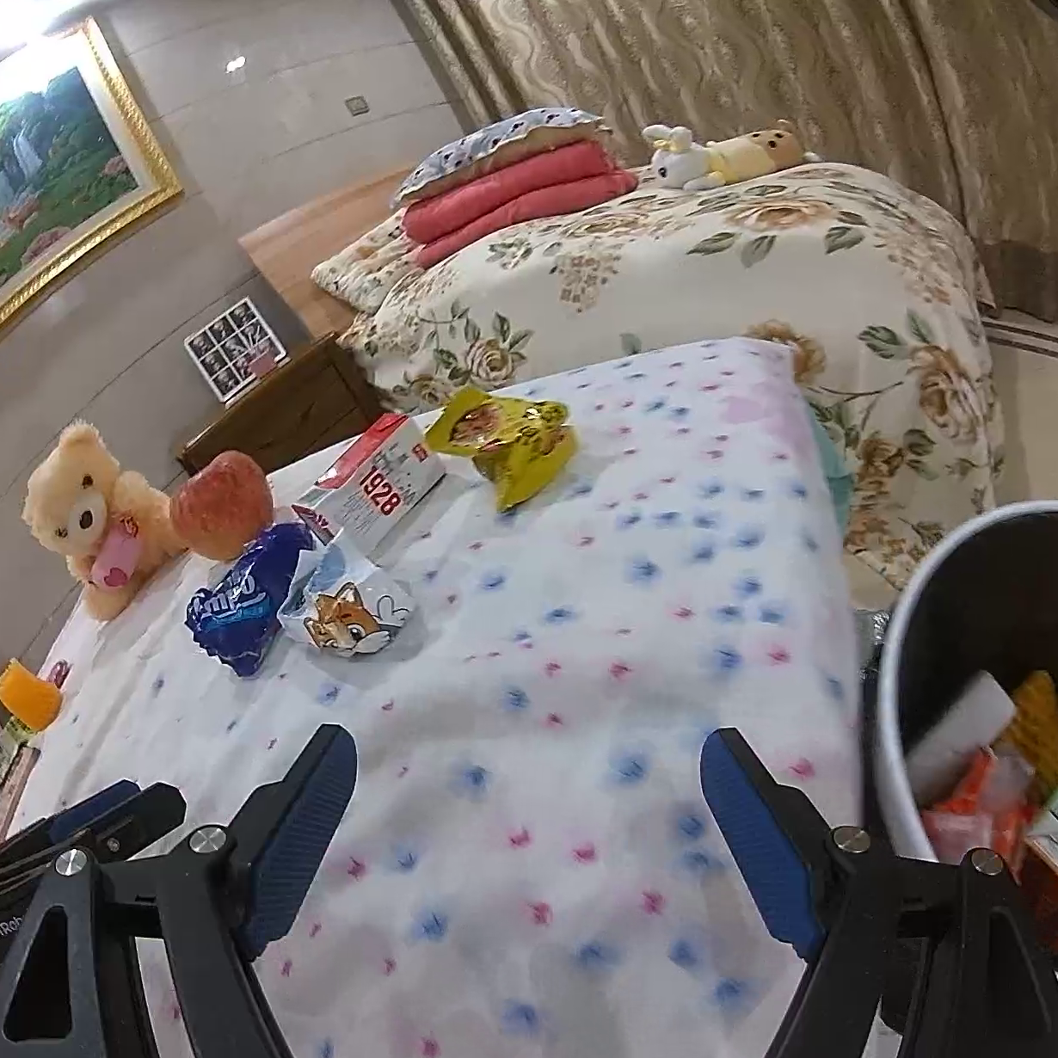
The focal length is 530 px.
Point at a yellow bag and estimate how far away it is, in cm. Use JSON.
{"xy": [507, 438], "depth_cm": 25.2}
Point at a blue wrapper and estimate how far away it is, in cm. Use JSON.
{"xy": [236, 609], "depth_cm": 25.6}
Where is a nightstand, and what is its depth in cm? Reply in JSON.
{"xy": [292, 415], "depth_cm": 125.9}
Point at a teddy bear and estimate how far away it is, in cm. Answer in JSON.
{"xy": [89, 516], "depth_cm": 39.4}
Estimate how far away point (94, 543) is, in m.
0.42
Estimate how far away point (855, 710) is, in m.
0.14
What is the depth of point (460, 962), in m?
0.12
